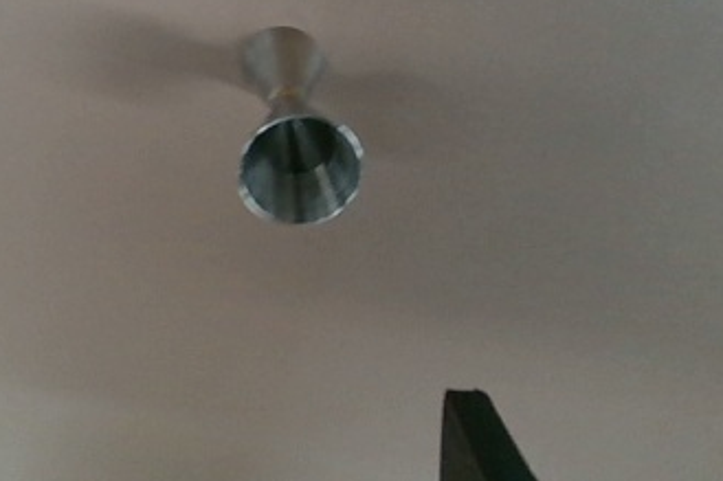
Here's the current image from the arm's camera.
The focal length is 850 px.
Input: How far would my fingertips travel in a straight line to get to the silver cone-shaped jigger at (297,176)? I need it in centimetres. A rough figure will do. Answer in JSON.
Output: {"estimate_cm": 19}
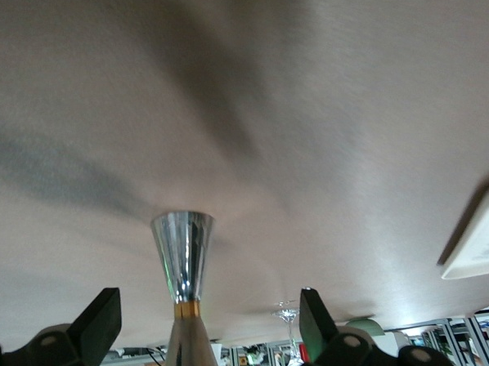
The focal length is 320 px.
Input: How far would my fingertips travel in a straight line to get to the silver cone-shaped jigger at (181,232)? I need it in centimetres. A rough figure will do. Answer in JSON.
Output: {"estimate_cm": 5}
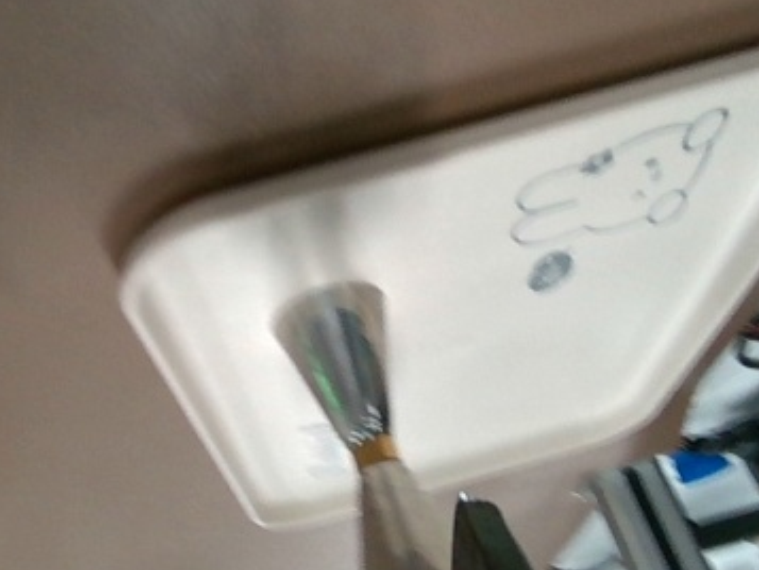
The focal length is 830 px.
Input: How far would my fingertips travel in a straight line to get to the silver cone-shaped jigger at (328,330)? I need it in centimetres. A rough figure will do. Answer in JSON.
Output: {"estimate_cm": 12}
